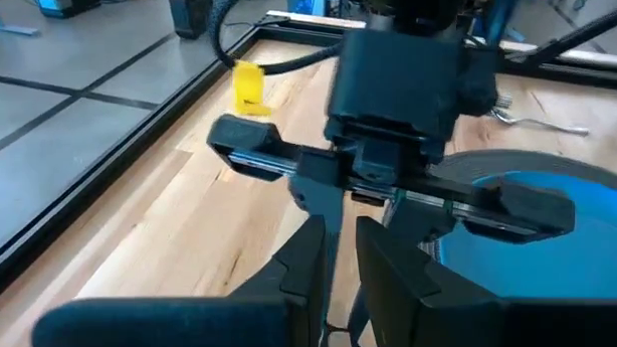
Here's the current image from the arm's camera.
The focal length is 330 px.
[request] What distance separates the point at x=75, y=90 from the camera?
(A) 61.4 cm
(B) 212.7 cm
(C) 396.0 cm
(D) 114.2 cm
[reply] (B)
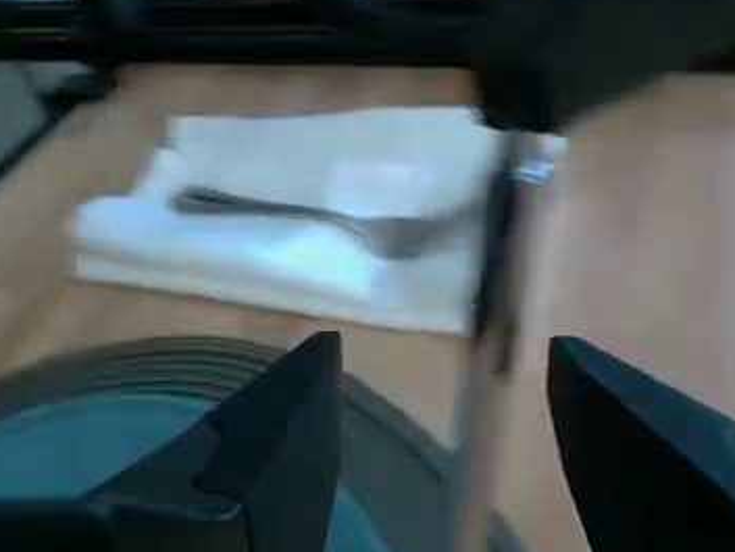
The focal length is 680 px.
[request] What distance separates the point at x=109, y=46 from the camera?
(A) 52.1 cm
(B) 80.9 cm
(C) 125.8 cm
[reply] (A)
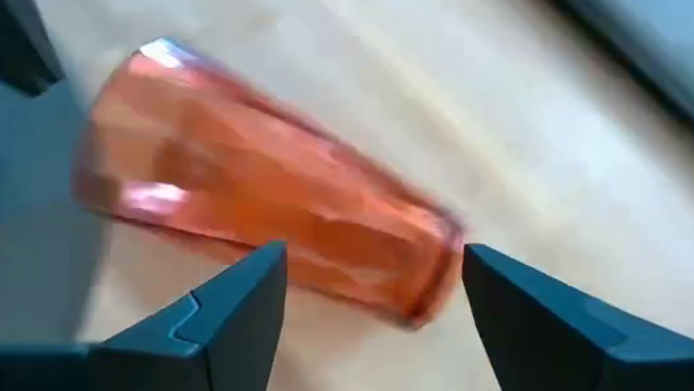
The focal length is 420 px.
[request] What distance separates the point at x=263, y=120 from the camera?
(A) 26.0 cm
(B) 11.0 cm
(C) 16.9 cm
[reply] (C)
